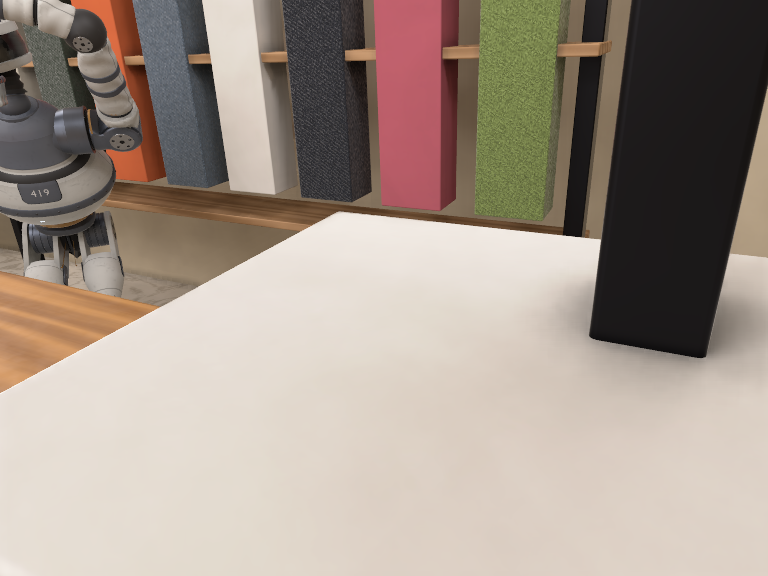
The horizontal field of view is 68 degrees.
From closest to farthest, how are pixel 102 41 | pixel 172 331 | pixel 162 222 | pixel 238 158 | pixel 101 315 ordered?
pixel 172 331 → pixel 101 315 → pixel 102 41 → pixel 238 158 → pixel 162 222

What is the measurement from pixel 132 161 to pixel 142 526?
2055mm

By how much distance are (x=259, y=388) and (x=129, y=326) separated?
102 millimetres

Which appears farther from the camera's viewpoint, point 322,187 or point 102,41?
point 322,187

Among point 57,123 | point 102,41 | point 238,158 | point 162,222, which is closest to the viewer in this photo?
point 102,41

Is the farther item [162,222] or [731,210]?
[162,222]

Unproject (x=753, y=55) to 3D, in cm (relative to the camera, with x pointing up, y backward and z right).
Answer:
(8.2, -20.0, 13.1)

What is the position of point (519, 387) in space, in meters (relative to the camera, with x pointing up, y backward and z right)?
(-0.041, -0.234, 0.056)

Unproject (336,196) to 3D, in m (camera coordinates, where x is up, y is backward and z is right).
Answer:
(0.270, -1.671, -0.140)

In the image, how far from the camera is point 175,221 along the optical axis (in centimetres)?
279.9

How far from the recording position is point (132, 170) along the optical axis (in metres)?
2.01

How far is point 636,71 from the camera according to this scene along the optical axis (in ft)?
0.71

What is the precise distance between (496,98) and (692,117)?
1221 millimetres

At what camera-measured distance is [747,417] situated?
21.1 centimetres

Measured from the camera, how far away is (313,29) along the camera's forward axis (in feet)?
4.93

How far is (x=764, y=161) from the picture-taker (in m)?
1.64

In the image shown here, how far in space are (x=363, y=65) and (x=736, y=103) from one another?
1508 mm

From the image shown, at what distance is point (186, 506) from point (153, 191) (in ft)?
7.47

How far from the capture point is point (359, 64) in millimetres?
1575

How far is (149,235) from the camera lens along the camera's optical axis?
292.3cm

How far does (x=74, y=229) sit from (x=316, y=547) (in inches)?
68.55

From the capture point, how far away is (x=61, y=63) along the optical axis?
195.9 centimetres

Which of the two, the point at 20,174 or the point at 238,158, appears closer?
the point at 20,174
